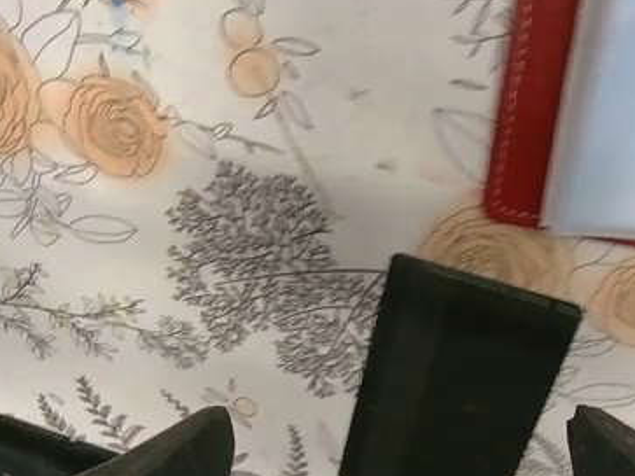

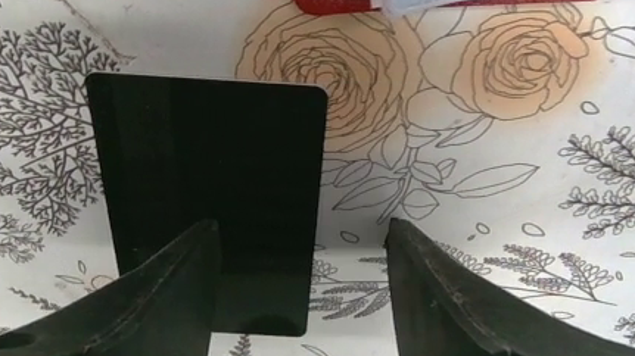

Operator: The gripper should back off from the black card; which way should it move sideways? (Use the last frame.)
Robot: Right.
